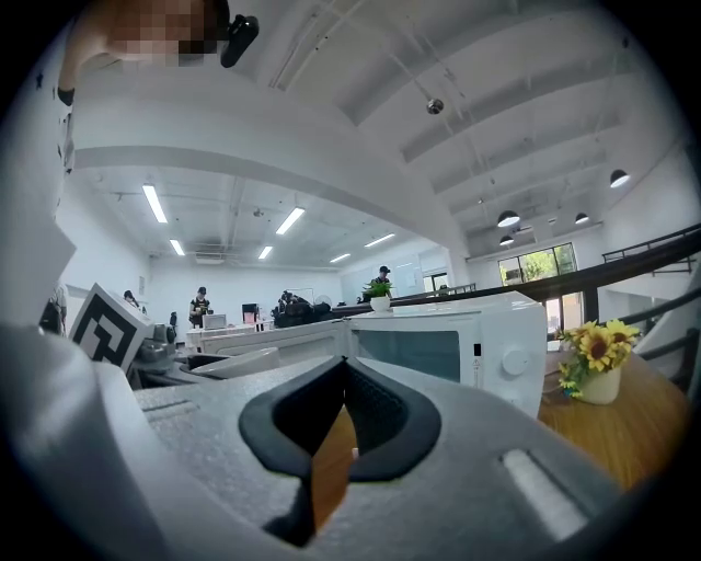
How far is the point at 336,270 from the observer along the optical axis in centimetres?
570.7

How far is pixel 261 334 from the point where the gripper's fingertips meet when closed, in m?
0.290

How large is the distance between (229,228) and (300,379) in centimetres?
519.6

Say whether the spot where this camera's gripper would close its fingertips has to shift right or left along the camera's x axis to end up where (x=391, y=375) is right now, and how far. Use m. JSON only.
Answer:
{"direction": "right", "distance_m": 0.030}

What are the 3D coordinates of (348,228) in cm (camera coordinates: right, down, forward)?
(-2.3, -145.7, 462.2)

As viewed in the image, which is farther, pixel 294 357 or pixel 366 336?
pixel 366 336

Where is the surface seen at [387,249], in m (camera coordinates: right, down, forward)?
(1.218, -0.976, 5.255)

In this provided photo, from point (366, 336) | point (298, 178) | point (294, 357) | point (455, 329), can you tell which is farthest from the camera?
point (298, 178)

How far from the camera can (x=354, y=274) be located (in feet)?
17.961

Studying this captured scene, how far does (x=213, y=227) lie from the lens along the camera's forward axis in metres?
3.623

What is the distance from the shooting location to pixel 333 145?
162.2cm

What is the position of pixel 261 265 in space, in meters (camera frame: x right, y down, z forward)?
(-3.031, -0.467, 5.283)

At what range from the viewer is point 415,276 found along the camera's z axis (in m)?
4.694

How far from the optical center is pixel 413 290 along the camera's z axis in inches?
184.79

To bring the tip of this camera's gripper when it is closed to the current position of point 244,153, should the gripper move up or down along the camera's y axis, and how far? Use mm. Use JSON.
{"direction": "up", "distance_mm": 1034}

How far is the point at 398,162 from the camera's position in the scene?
2.593 metres

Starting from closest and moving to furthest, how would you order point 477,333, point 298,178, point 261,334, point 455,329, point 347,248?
point 477,333 < point 455,329 < point 261,334 < point 298,178 < point 347,248

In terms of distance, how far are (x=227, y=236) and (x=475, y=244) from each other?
7832mm

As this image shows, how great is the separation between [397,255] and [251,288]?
4808 millimetres

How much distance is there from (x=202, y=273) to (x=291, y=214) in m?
3.986

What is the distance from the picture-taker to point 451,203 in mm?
3826

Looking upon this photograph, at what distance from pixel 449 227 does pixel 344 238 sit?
305.0 centimetres

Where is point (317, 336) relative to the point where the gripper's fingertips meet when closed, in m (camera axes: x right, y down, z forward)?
(-0.075, 0.092, 0.294)

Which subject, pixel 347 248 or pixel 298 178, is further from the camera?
pixel 347 248

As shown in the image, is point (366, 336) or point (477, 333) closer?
point (477, 333)

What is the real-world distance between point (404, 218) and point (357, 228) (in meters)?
2.488

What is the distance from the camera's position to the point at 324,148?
1532mm
